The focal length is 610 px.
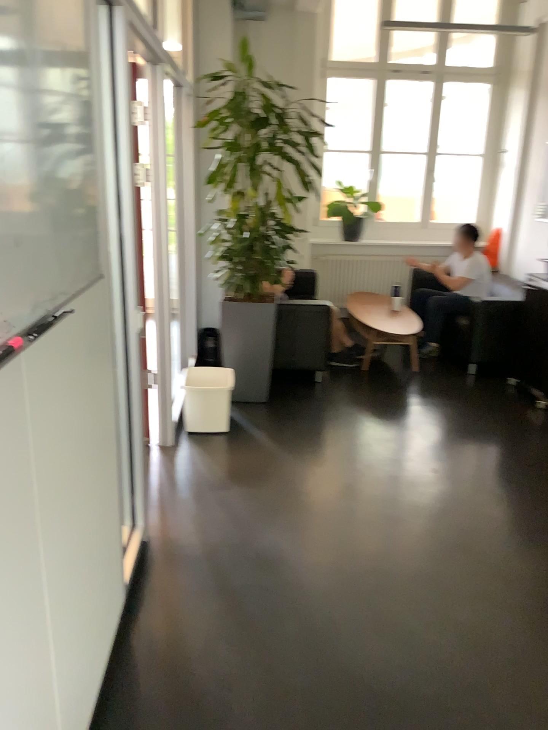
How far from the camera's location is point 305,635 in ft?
7.16

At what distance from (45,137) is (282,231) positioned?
2.91m

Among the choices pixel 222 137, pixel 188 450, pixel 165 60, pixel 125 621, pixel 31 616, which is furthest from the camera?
pixel 222 137

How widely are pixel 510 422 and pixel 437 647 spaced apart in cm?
239

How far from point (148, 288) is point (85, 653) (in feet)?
6.26

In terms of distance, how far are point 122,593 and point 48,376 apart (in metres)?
1.00

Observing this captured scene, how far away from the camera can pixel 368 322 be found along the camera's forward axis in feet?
15.8

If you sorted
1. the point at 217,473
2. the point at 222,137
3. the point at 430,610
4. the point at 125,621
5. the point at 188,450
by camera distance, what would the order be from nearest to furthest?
the point at 125,621, the point at 430,610, the point at 217,473, the point at 188,450, the point at 222,137

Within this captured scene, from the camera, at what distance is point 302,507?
9.92 ft

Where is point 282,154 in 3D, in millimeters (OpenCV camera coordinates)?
(61, -1281, 3834)

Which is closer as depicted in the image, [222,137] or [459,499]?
[459,499]

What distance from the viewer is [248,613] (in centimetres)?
229

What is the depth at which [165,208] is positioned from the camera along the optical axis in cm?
327

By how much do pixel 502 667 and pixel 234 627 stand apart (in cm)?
94

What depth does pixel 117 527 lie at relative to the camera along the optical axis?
209 centimetres

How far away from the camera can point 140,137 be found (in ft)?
8.93

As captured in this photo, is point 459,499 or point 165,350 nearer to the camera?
point 459,499

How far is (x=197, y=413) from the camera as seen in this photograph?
3.79 meters

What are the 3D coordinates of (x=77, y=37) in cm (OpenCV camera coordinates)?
(-42, -69, 130)

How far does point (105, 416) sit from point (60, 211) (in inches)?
29.4

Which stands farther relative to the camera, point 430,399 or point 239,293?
point 430,399

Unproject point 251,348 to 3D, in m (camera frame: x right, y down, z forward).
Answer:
(-0.15, -0.06, 4.27)

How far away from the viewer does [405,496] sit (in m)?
3.15
